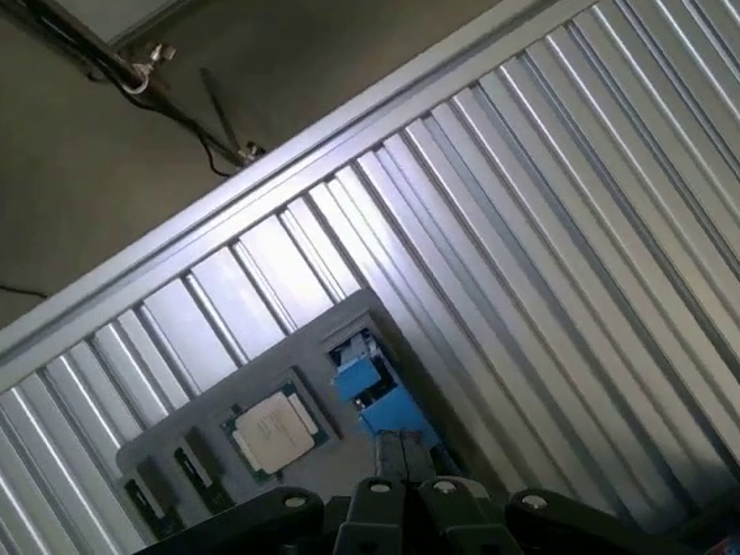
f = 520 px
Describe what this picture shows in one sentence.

A black gripper reaches over a grey tray holding a processor and other small parts, set on a ridged metal surface.

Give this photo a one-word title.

Hardware

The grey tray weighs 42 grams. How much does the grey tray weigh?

42 grams

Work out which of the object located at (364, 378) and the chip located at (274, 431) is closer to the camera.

The object located at (364, 378)

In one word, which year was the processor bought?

Unknown

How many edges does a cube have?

Twelve edges

